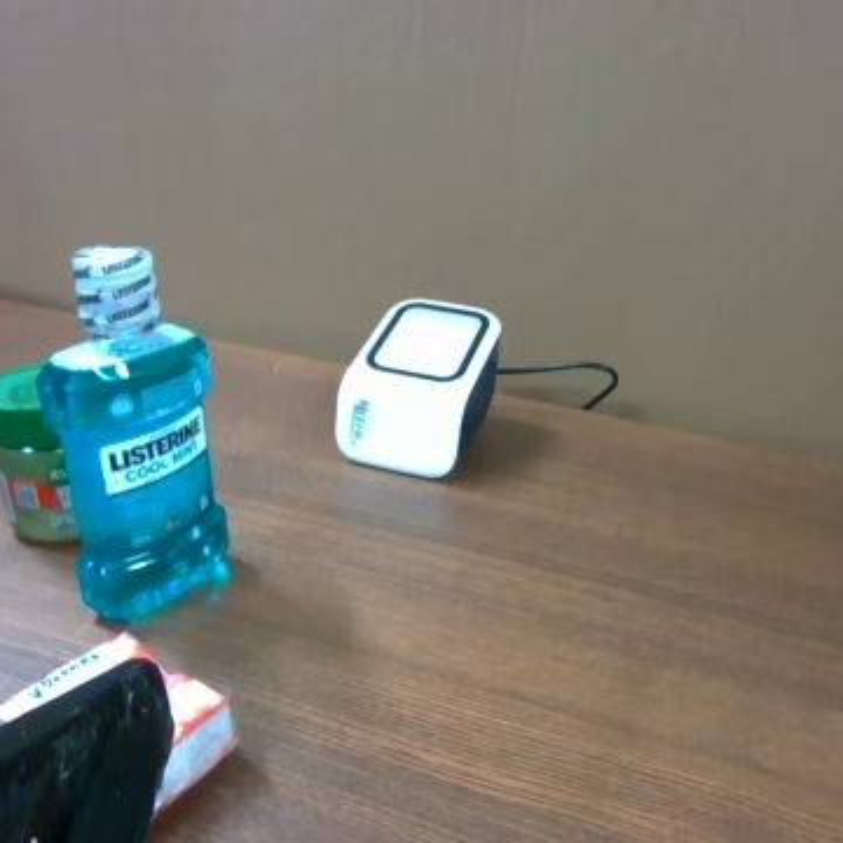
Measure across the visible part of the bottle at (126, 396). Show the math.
True span ≈ 17.4 cm
Endpoints: (105, 247), (157, 611)
Span in the image = √((157 - 105)² + (611 - 247)²) = 368 px
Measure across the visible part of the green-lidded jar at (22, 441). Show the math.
True span ≈ 9.3 cm
Endpoints: (6, 373), (48, 542)
Span in the image = √((48 - 6)² + (542 - 373)²) = 174 px
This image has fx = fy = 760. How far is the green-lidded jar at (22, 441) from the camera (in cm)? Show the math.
Distance = focal length · true span / span in the image = 760 · 9.3 / 174 = 40.6 cm
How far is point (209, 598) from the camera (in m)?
0.388
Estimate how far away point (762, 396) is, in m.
0.630
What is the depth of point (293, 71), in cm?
62.5
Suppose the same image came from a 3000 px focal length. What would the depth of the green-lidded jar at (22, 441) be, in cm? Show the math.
Distance = focal length · true span / span in the image = 3000 · 9.3 / 174 = 160.3 cm
